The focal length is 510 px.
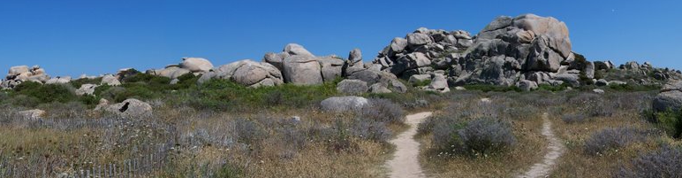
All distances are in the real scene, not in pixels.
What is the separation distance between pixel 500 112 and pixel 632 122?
5.13 meters

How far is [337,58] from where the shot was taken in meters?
48.5

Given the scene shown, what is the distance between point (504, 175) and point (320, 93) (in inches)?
848

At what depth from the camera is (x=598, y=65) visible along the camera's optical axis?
2463 inches

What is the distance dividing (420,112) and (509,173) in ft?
52.3

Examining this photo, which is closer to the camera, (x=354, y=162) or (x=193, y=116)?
(x=354, y=162)

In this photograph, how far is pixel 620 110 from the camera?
748 inches

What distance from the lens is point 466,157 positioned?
1065 centimetres

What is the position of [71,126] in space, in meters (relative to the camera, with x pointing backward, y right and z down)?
(-13.33, -7.06, 0.97)

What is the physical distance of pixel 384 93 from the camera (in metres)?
31.1

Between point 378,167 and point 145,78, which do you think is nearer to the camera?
point 378,167

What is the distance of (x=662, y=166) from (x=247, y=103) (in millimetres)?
19429

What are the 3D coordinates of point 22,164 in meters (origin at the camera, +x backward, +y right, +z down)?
(-7.23, -4.54, 1.07)

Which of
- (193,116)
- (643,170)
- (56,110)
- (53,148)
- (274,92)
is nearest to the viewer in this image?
(643,170)

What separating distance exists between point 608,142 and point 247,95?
19243 millimetres

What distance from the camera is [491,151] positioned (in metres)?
10.7

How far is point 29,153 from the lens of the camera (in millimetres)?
8329

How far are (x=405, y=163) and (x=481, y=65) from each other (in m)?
47.6

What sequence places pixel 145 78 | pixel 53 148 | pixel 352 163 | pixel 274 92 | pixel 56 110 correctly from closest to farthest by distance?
1. pixel 53 148
2. pixel 352 163
3. pixel 56 110
4. pixel 274 92
5. pixel 145 78

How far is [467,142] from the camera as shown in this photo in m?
10.9

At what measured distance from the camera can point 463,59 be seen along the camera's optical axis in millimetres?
61412

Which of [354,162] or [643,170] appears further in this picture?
[354,162]

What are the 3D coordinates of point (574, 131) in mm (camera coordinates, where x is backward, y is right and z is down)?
(-14566, 6635, 1206)
